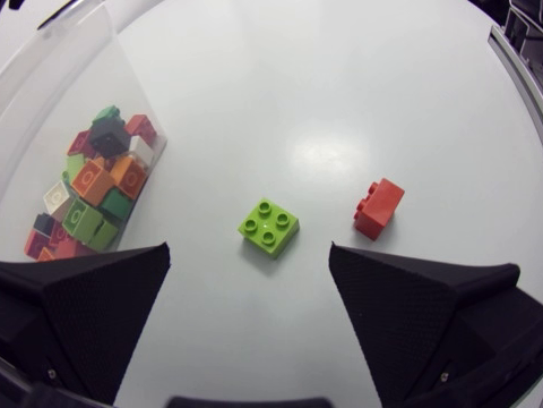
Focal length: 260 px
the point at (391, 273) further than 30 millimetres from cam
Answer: Yes
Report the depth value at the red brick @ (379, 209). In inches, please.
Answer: 6.2 inches
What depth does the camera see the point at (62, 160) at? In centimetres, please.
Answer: 13.5 centimetres
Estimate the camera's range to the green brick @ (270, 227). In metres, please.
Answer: 0.179 metres
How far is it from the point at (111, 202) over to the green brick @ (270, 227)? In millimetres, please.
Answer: 143 millimetres
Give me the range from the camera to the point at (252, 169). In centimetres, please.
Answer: 22.5 centimetres
